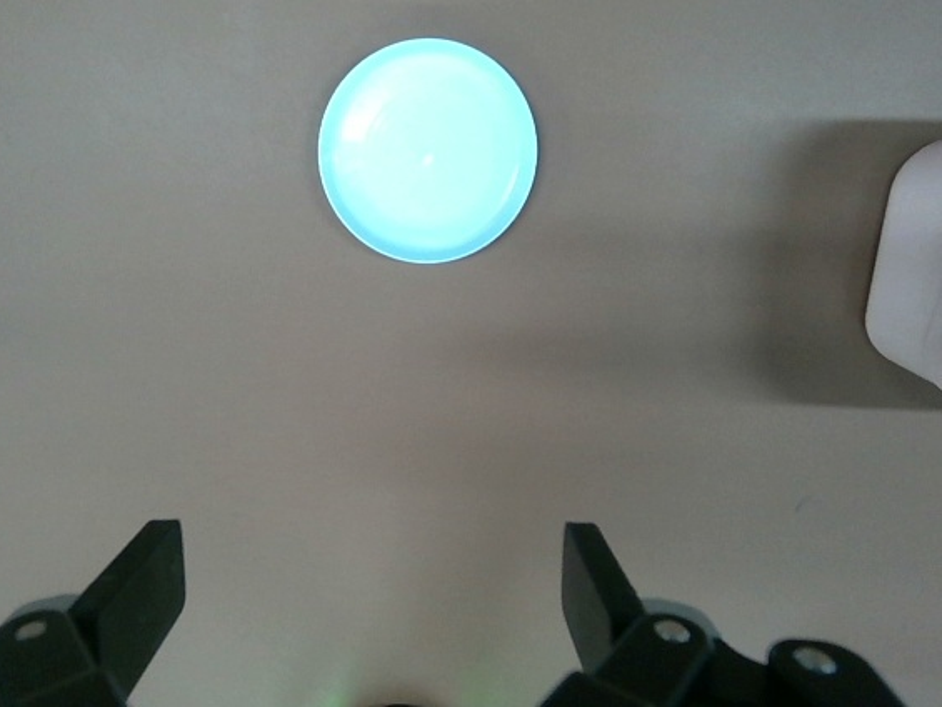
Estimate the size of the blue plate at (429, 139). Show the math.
True span ≈ 18.6 cm
Edge pixels: (427, 39), (427, 262)
Span in pixels = 262 - 39 = 223 px
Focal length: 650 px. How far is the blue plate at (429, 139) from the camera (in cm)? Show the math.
Depth = focal length · true span / span in pixels = 650 · 18.6 / 223 = 54.2 cm
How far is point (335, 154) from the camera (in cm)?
55.5
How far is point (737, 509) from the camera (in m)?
0.633
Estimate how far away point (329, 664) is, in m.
0.690
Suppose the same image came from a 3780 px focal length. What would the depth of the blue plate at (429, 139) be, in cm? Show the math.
Depth = focal length · true span / span in pixels = 3780 · 18.6 / 223 = 315.3 cm
